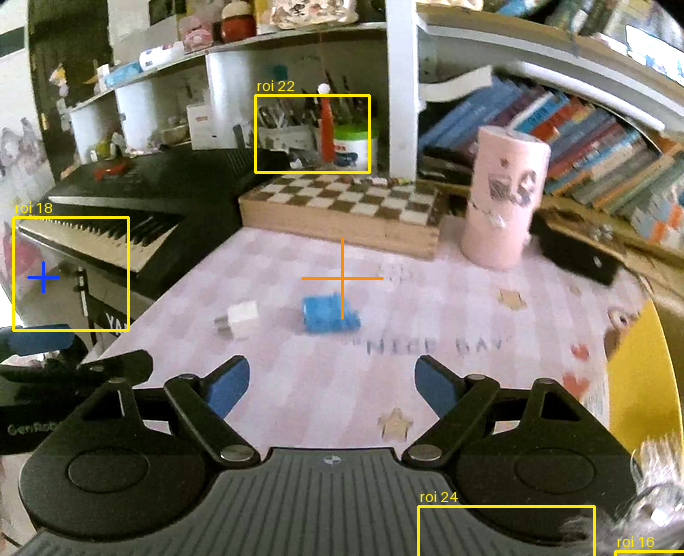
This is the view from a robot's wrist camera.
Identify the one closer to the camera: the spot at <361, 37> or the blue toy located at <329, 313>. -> blue toy located at <329, 313>
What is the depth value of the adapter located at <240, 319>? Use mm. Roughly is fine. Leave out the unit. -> 278
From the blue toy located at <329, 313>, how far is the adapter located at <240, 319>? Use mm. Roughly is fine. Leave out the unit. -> 80
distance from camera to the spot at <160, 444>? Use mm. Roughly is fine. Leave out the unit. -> 54
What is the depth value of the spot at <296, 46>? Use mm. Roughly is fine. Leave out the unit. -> 644
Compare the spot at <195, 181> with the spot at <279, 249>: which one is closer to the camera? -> spot at <279, 249>
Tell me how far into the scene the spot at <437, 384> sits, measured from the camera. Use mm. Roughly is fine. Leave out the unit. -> 107
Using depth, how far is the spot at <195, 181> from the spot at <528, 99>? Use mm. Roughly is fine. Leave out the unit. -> 591
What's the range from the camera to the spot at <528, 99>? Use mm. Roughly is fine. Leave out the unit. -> 379
